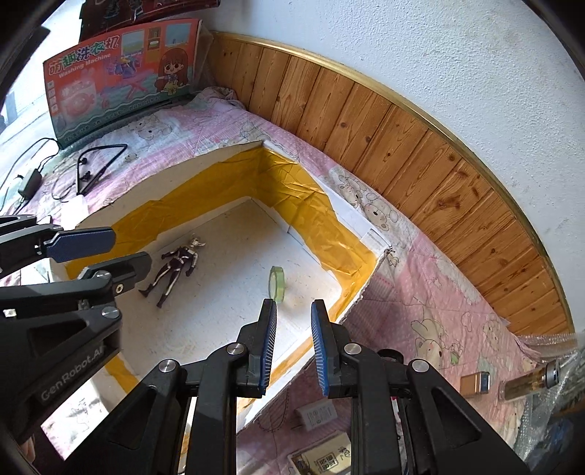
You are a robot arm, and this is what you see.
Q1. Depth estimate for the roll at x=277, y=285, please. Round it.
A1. Roughly 26 cm from the viewpoint.

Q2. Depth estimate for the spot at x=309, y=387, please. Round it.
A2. Roughly 24 cm from the viewpoint.

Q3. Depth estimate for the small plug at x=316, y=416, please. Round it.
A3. Roughly 20 cm from the viewpoint.

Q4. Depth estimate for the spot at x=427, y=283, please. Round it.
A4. Roughly 39 cm from the viewpoint.

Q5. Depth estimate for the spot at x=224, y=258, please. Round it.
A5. Roughly 30 cm from the viewpoint.

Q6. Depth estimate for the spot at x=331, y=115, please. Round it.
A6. Roughly 45 cm from the viewpoint.

